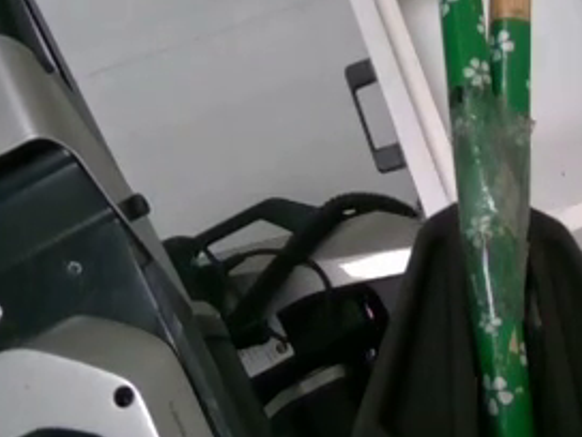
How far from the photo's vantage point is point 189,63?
116.2cm

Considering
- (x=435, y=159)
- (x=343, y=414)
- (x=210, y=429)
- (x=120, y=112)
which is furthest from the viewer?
(x=120, y=112)

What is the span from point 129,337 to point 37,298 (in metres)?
0.041

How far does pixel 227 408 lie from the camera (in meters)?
0.274

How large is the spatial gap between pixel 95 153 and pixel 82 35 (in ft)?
3.302

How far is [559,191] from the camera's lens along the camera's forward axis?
22.49 inches

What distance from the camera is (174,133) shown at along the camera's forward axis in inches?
45.10

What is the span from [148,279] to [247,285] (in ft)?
1.645

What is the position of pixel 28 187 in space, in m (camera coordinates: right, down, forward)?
(-0.098, -0.011, 0.298)

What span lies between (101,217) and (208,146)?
833mm

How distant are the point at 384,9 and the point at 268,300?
36.7 cm

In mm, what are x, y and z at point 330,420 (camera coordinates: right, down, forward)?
(45, 227, 780)

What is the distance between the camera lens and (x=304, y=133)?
106.5cm

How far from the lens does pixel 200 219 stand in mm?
1102

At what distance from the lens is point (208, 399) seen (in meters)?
0.273

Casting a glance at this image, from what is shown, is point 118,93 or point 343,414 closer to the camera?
point 343,414

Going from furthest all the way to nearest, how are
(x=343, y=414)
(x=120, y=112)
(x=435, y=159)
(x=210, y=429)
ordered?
(x=120, y=112) > (x=343, y=414) > (x=435, y=159) > (x=210, y=429)

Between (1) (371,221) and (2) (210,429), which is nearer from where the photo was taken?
(2) (210,429)

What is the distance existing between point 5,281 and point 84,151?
2.31 inches

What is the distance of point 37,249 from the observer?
297mm

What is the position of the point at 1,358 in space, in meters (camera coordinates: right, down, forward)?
(-0.102, 0.051, 0.277)

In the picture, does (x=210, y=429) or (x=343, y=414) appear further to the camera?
(x=343, y=414)

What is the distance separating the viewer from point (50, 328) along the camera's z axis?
11.44 inches
